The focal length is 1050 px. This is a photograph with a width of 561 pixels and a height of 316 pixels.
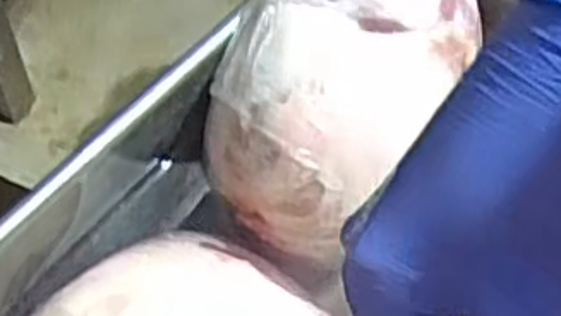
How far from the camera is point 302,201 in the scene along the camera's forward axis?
864 millimetres

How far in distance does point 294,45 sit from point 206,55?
0.079 meters

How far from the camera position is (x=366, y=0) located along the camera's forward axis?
0.883 m

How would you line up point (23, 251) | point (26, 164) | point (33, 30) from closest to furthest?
point (23, 251)
point (26, 164)
point (33, 30)

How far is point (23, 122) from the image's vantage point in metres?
1.433

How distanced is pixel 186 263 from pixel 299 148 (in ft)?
0.452

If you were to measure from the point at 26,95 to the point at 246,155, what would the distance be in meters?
0.635

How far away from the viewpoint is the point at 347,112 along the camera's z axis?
0.842m

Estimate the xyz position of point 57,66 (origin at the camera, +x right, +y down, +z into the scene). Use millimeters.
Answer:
(-316, -130, 1502)

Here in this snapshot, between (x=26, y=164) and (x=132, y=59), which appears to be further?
(x=132, y=59)

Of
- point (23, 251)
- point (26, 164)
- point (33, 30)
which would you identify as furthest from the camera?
point (33, 30)

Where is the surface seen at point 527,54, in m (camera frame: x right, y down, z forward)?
(0.071, -0.030, 0.299)

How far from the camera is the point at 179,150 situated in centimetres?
95.1

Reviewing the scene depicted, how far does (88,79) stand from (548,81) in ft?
4.197

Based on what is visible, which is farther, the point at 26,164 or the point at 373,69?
the point at 26,164

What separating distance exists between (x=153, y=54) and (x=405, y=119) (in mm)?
865

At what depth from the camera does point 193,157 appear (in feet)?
3.176

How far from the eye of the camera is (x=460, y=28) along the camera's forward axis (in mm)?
903

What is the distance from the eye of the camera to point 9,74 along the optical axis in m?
1.361

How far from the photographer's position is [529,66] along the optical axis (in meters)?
0.298

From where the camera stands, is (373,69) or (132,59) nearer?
(373,69)

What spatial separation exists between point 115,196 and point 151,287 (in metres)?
0.098

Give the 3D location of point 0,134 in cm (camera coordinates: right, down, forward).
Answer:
(-37.2, -3.1, 141.6)
